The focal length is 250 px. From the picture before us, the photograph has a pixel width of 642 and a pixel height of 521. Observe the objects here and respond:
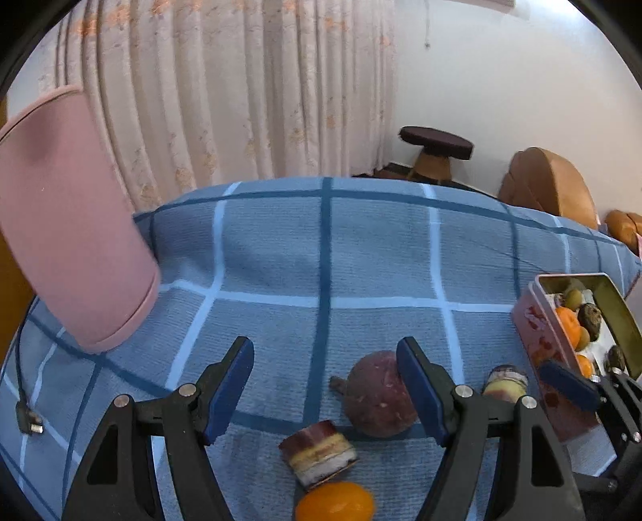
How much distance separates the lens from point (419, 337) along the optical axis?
0.174 metres

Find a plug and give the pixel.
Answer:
(28, 417)

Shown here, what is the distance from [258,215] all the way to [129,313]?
155mm

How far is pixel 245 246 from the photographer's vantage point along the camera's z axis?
0.219m

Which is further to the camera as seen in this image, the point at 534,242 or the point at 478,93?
the point at 478,93

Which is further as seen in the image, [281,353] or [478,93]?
[478,93]

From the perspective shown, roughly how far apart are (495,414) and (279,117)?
50.37 inches

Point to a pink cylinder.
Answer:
(68, 225)

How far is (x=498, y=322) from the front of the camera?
0.598 ft

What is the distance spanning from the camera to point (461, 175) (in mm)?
2026

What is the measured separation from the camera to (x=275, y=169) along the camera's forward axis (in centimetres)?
119.5

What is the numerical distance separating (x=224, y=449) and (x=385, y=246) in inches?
8.08

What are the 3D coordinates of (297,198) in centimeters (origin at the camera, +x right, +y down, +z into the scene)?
(-2.5, -7.4, 22.5)

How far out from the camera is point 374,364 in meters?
0.120

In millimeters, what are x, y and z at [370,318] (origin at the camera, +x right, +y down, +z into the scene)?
(37, 33, 191)

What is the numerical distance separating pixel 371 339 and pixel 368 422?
7.6cm

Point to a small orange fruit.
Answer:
(335, 503)

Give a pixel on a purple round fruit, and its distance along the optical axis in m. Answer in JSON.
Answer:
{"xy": [375, 395], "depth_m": 0.109}

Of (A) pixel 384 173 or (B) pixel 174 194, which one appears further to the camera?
(A) pixel 384 173

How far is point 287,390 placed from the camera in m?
0.151

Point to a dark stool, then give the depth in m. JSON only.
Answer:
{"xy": [435, 150], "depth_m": 1.576}

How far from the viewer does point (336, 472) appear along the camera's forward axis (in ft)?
0.295
